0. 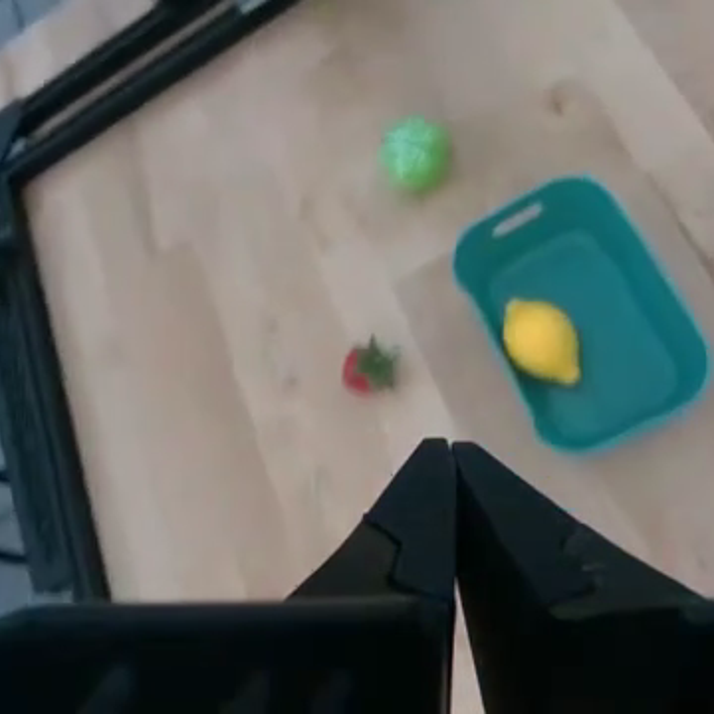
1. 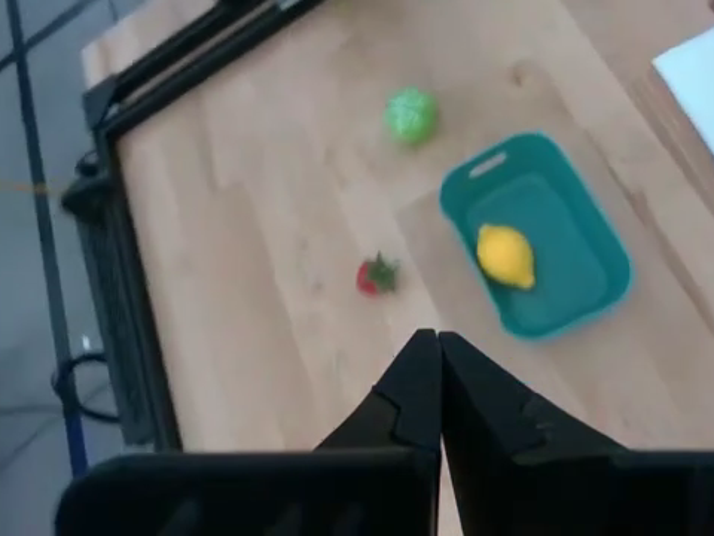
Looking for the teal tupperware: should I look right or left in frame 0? right
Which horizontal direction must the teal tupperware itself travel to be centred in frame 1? left
